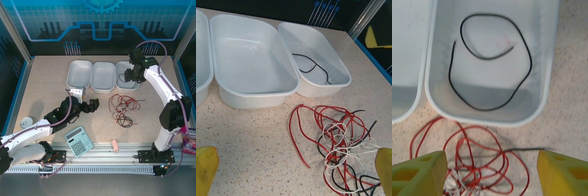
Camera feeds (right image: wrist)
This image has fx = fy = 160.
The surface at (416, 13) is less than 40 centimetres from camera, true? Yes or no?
Yes
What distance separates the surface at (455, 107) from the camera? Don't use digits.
Twenty-five centimetres
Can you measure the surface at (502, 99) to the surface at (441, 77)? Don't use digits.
Ten centimetres
